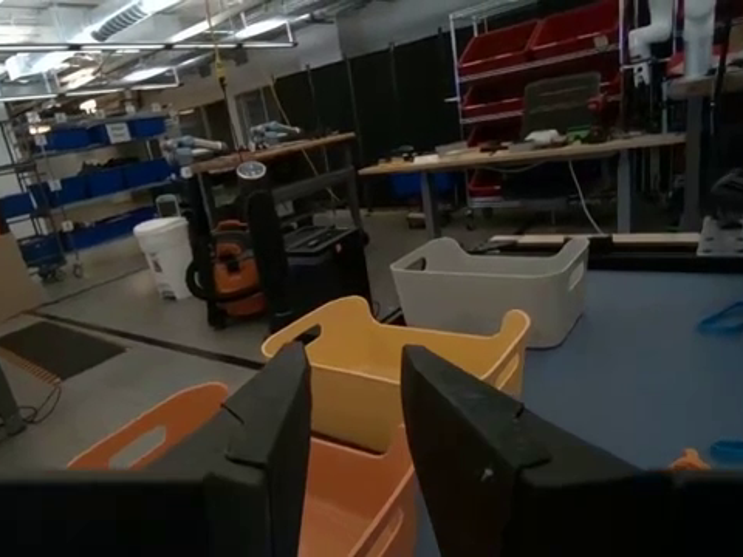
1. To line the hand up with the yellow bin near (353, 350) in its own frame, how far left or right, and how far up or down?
right by 1.0 in, then down by 7.4 in
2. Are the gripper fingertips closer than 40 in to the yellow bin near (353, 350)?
yes
